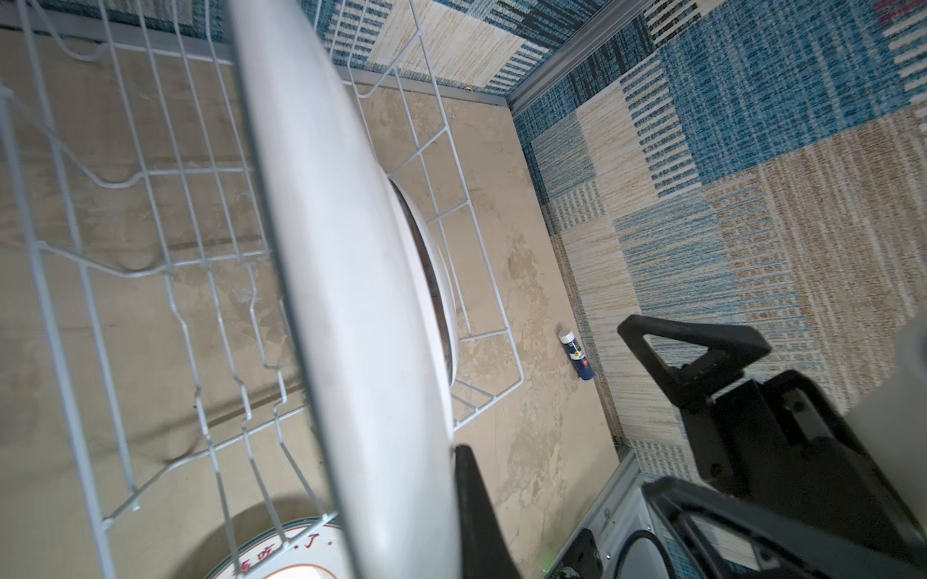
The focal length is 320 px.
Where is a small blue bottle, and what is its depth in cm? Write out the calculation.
Location: (571, 344)
Edge pixels: (564, 330), (589, 379)
Size in pixels = sqrt((589 - 564)^2 + (379 - 330)^2) = 55 px
Real size: about 10.4 cm
Depth = focal length * real size / size in pixels = 320 * 10.4 / 55 = 60.5 cm
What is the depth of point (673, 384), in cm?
21.9
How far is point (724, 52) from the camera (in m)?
0.455
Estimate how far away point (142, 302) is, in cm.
27.4
